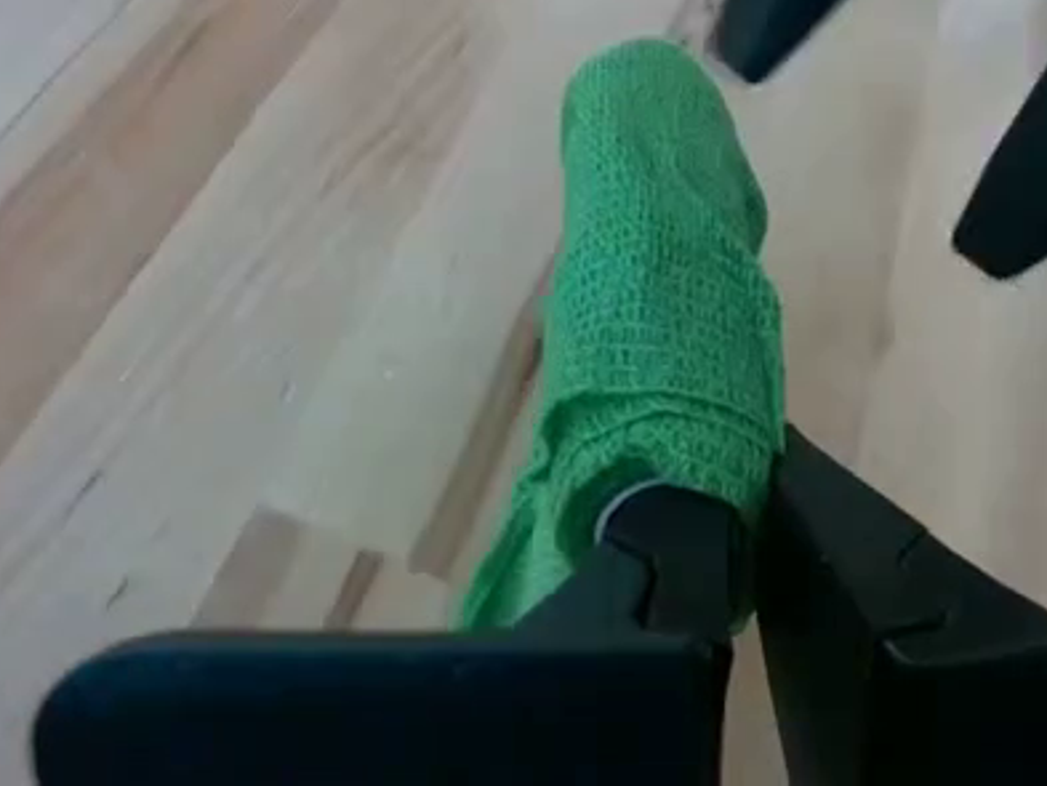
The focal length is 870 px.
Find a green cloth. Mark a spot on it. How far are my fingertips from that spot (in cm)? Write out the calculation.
Where the fingertips would meet: at (725, 464), depth ~ 11.0 cm
Green cloth: at (659, 400), depth ~ 9.9 cm
Forward = object depth - fingertip depth = 9.9 - 11.0 = -1.1 cm
Right of the fingertips ~ -0.8 cm
Down from the fingertips ~ -0.9 cm
Distance = sqrt(forward**2 + right**2 + down**2) = sqrt((-1.1)**2 + (-0.8)**2 + (-0.9)**2) = 1.6 cm
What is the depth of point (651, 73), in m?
0.128
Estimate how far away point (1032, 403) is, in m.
0.282
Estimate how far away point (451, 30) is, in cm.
24.9
